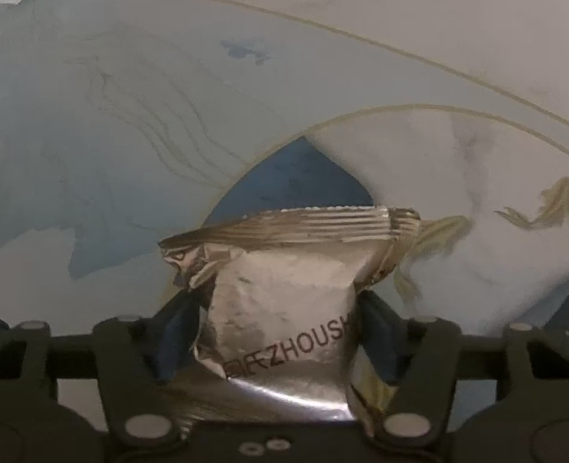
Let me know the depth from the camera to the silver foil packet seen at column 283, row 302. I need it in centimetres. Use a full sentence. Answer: The camera is separated from the silver foil packet seen at column 283, row 302 by 12.6 centimetres.
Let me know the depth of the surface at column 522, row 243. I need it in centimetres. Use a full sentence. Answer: The camera is separated from the surface at column 522, row 243 by 18.6 centimetres.
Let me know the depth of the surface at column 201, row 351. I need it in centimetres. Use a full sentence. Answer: The camera is separated from the surface at column 201, row 351 by 11.9 centimetres.
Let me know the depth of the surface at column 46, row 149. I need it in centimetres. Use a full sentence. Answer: The camera is separated from the surface at column 46, row 149 by 23.2 centimetres.
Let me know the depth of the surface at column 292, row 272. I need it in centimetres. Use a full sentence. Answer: The camera is separated from the surface at column 292, row 272 by 12.9 centimetres.
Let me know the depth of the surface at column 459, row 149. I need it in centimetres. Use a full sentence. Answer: The camera is separated from the surface at column 459, row 149 by 21.1 centimetres.
